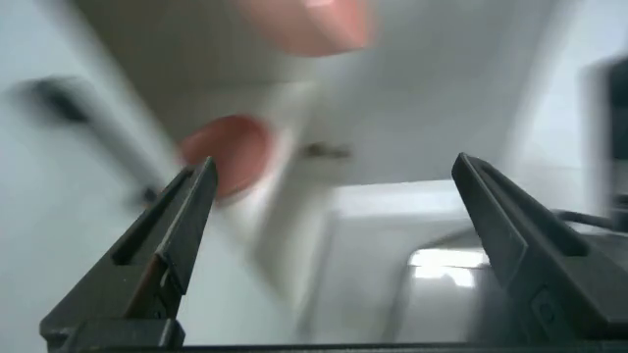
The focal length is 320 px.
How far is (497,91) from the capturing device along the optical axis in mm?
562

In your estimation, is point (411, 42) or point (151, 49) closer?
point (411, 42)

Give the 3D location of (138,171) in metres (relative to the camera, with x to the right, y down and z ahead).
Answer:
(-0.099, -0.006, 0.181)

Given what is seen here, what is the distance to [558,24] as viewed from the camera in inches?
18.43

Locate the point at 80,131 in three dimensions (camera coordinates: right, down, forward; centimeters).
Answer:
(-10.6, -2.3, 14.5)

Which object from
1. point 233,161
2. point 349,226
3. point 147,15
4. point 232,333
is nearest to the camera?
point 232,333

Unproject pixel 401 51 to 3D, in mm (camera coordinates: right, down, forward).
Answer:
(147, -215, 529)

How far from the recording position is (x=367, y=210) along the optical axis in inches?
35.54

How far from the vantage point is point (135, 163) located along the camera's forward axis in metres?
0.180

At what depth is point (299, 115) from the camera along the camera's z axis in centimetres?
55.7

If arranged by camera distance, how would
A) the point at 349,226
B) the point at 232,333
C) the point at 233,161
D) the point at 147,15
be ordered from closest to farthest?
the point at 232,333 < the point at 233,161 < the point at 147,15 < the point at 349,226

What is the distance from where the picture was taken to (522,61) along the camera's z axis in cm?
51.6

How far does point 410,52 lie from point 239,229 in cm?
39.3

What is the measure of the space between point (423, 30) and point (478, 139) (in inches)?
10.56

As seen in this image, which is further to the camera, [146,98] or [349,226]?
[349,226]

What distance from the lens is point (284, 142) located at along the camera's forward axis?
508 millimetres

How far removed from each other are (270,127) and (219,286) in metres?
0.298

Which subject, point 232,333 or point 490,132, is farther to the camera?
point 490,132

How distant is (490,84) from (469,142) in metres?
0.136

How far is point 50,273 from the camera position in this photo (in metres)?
0.138

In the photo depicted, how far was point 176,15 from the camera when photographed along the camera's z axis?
57.2 cm

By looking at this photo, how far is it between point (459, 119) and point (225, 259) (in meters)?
0.514

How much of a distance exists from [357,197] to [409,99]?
0.392 m
